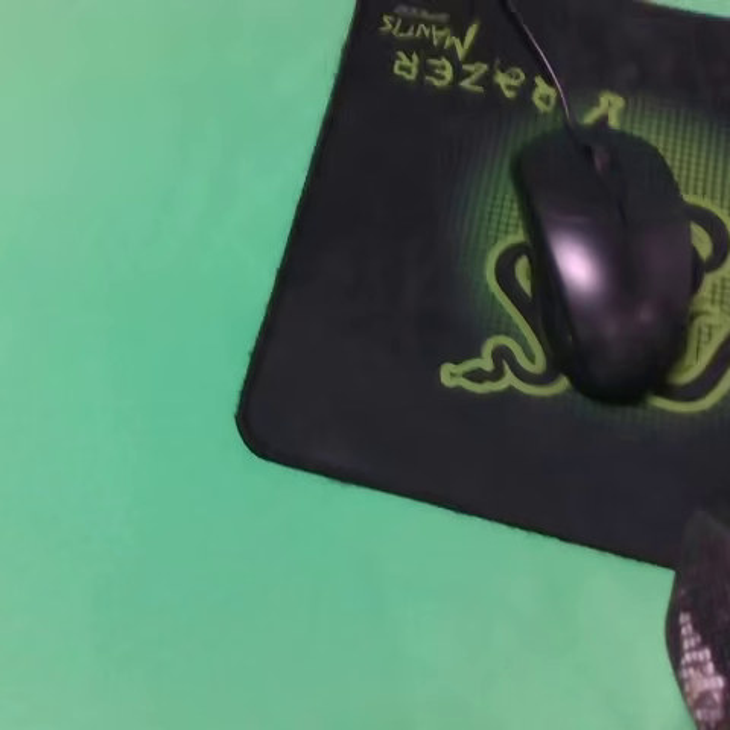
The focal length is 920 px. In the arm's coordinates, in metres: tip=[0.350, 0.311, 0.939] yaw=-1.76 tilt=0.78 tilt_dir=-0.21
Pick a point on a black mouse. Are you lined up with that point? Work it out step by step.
Black mouse: at (603, 209)
Going straight down, the gripper lands at: (251, 681)
Offset right in the picture ≈ 0.131 m
Offset up in the picture ≈ 0.162 m
Picture right, in the arm's axes = (cos(yaw), sin(yaw)) = (cos(-1.76), sin(-1.76)) = (-0.188, -0.982)
Picture up, in the arm's axes = (-sin(yaw), cos(yaw)) = (0.982, -0.188)
Move = offset right · picture right + offset up · picture up = 0.131 · (-0.188, -0.982) + 0.162 · (0.982, -0.188) = (0.134, -0.159) m
New position = tip + move = (0.350, 0.311) + (0.134, -0.159) = (0.484, 0.152) m
Length of the move = √(0.134² + (-0.159)²) = 0.208 m
Lined up (within 0.02 m)? 0.208 ≥ 0.02, so no
